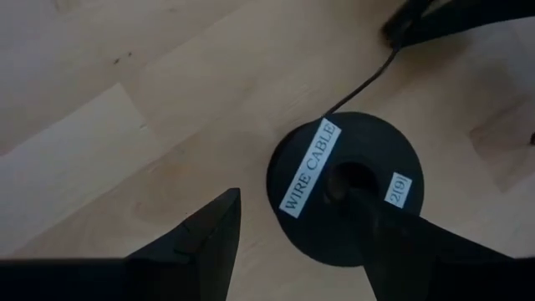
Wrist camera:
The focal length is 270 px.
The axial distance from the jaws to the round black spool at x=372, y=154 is 2 centimeters.
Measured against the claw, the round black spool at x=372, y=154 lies right.
